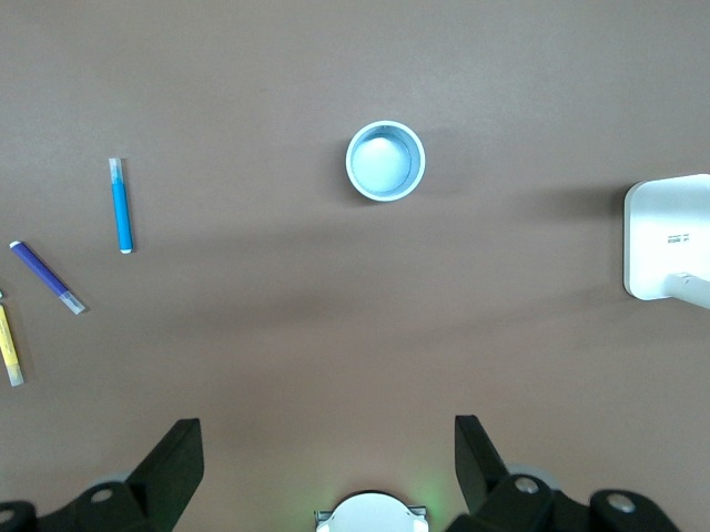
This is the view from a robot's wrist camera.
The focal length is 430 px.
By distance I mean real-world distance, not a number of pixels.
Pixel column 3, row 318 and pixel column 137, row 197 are 285 mm apart.
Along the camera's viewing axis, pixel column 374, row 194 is 504 mm out.
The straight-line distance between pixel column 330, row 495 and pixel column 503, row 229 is 515 mm.
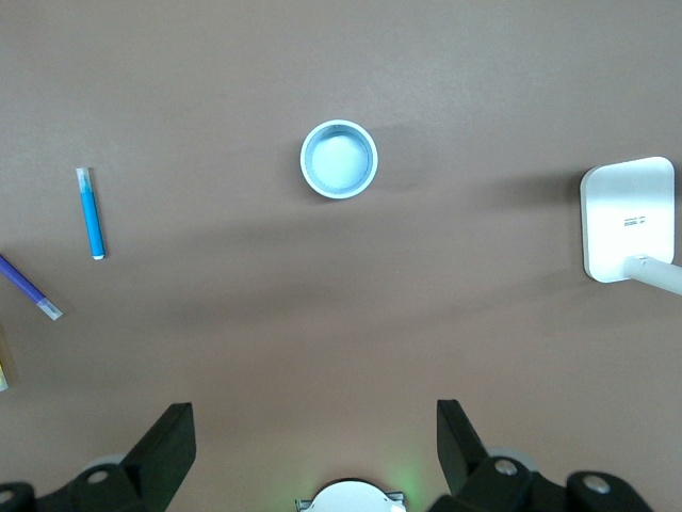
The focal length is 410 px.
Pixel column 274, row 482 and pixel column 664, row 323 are 679 mm apart.
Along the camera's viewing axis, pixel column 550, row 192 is 579 mm out.
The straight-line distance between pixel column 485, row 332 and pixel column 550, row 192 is 226 mm.
